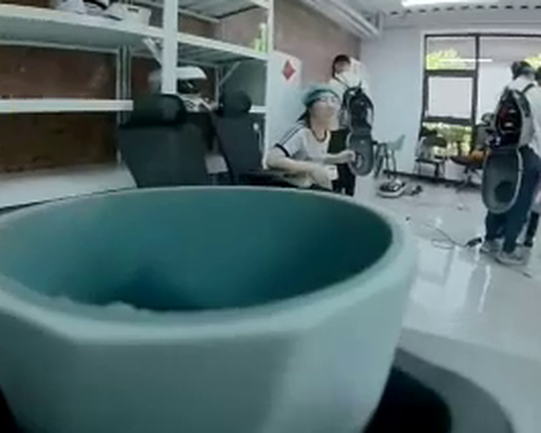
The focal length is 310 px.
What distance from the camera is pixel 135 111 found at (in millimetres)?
1389

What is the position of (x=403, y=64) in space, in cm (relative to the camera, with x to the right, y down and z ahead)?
(244.8, -259.0, 500.6)

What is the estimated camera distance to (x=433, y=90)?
5.050 metres

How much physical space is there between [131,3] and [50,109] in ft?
4.056

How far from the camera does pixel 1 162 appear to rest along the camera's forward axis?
1.395 m

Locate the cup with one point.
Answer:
(184, 329)

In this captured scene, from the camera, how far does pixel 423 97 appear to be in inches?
200.53

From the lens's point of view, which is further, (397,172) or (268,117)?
(397,172)

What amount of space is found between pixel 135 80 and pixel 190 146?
33.59 inches

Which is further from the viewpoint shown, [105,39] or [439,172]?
[439,172]

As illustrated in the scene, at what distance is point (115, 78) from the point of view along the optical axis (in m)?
1.857

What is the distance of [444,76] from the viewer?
16.004 feet

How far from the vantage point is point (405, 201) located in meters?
3.853

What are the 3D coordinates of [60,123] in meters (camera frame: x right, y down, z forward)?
(-1.360, -0.586, 1.641)

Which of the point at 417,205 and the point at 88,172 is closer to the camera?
the point at 88,172

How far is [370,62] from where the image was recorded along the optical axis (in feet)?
17.230

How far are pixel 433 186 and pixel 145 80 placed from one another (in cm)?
441.1

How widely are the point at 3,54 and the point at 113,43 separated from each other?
2.293ft
